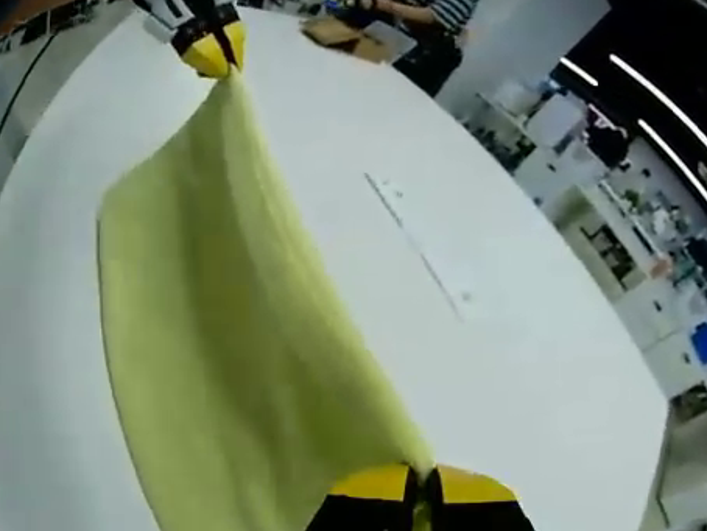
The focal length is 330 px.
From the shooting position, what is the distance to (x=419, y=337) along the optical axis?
0.343 meters

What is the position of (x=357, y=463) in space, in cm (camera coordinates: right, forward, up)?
(-0.1, 11.8, -8.0)

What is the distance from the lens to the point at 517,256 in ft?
1.883

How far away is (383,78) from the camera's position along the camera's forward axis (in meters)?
1.044

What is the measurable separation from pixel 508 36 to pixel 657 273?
2163 millimetres

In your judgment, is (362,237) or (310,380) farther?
(362,237)

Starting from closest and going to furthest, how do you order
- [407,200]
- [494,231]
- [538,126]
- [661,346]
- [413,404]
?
[413,404]
[407,200]
[494,231]
[661,346]
[538,126]

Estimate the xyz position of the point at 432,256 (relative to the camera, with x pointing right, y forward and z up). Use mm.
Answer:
(108, 450, 14)

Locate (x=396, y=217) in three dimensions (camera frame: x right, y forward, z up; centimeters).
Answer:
(6.1, 47.6, 7.1)

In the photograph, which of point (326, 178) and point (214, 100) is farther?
point (326, 178)

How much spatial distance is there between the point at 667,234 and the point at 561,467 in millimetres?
5749

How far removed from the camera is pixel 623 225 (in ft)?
6.267

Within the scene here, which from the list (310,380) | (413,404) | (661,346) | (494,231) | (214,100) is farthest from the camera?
(661,346)

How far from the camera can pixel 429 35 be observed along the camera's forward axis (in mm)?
1230

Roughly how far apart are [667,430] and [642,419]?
302.6 centimetres

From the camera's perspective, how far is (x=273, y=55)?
0.783 m

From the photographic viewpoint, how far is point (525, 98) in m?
2.073

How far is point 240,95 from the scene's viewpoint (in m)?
0.212

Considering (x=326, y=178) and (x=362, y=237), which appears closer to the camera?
(x=362, y=237)

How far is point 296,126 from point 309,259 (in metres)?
0.456

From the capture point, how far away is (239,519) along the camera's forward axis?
0.149 metres

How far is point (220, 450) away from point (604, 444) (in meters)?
0.521

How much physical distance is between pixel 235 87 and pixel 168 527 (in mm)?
301
